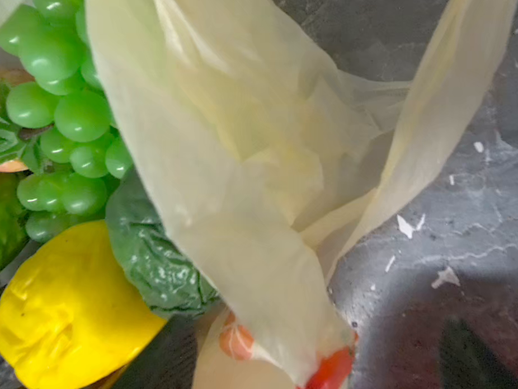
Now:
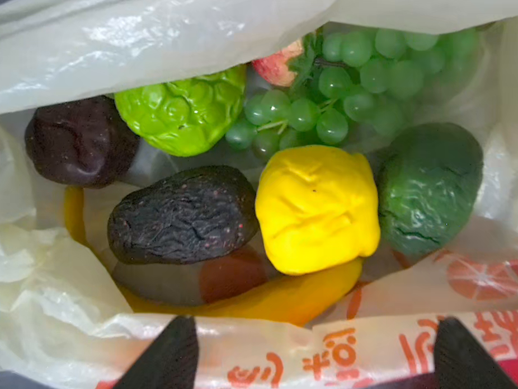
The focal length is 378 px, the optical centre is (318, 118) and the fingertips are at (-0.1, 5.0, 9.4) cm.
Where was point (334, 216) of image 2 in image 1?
[53, 336]
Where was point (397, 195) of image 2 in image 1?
[140, 267]
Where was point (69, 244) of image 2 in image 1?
out of view
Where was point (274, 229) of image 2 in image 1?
[14, 365]
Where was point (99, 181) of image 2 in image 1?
out of view
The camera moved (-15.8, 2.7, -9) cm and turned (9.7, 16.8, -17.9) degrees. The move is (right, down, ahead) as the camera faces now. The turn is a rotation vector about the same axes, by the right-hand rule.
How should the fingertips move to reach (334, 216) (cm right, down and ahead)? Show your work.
Match in image 1: (53, 336)
Lens distortion: small
With the camera's turn undone = (53, 336) rotated by (-9.7, -16.8, 17.9) degrees = (-332, 371)
Disparity in x = -332 - 334 = -666 px
Pixels from centre = -332 - 318 = -650 px
Depth = (focal length × move right - pixels from centre × move ahead) / disparity = (378 × (-15.8) - (-650) × (-9)) / (-666) = (-5972.4 - 5850) / (-666) = -11822.4 / (-666) = 17.8 cm
Right of the camera ≈ 0.7 cm
Down from the camera ≈ 4.3 cm
Offset = (right, down, depth) - fingertips = (0.7, 4.3, 17.8) - (-0.1, 5.0, 9.4) = (0.8, -0.7, 8.4) cm
Between the fingers? no
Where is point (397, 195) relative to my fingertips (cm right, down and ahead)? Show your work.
Match in image 1: (140, 267)
Lens distortion: small
With the camera's turn undone = (140, 267) rotated by (-9.7, -16.8, 17.9) degrees = (-114, 289)
Disparity in x = -114 - 397 = -511 px
Pixels from centre = -114 - 318 = -432 px
Depth = (focal length × move right - pixels from centre × move ahead) / disparity = (378 × (-15.8) - (-432) × (-9)) / (-511) = (-5972.4 - 3888) / (-511) = -9860.4 / (-511) = 19.3 cm
Right of the camera ≈ 4.0 cm
Down from the camera ≈ 3.7 cm
Offset = (right, down, depth) - fingertips = (4.0, 3.7, 19.3) - (-0.1, 5.0, 9.4) = (4.1, -1.3, 9.9) cm
Between the fingers? no
